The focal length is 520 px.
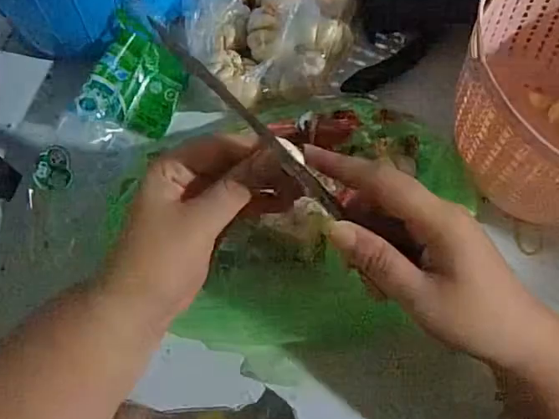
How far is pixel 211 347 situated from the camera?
13.66 inches

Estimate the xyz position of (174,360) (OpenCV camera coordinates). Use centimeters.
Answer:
(-7.5, 10.6, 34.6)

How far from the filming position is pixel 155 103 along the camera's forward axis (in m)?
0.394

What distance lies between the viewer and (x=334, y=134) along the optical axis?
383mm

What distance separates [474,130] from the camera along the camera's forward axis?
0.330 meters

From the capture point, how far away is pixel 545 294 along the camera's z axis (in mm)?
362

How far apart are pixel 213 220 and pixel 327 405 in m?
0.151

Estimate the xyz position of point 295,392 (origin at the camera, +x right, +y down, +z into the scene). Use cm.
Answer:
(0.8, 12.4, 33.5)

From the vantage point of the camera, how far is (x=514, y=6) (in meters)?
0.347

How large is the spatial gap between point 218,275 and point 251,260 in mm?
26

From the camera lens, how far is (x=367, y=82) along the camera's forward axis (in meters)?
0.420

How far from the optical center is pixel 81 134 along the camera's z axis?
1.292ft

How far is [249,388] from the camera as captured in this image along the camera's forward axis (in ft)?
1.101

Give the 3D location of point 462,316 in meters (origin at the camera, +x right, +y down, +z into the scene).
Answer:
(0.088, 0.054, 0.237)
